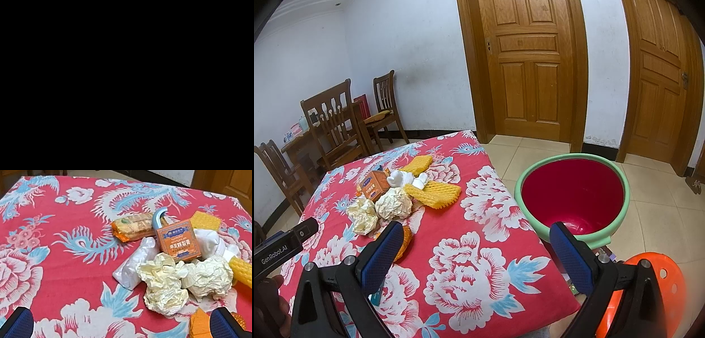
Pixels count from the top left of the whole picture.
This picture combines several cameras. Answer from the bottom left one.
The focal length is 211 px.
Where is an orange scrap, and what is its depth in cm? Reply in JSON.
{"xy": [201, 330], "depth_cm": 20.3}
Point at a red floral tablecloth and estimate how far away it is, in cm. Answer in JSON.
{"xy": [46, 273], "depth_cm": 26.2}
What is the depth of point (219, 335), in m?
0.09
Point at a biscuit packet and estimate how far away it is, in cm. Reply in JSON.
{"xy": [131, 227], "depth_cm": 32.1}
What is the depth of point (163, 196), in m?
0.46
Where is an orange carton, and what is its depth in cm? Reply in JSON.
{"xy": [178, 241], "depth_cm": 25.6}
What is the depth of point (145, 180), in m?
1.79
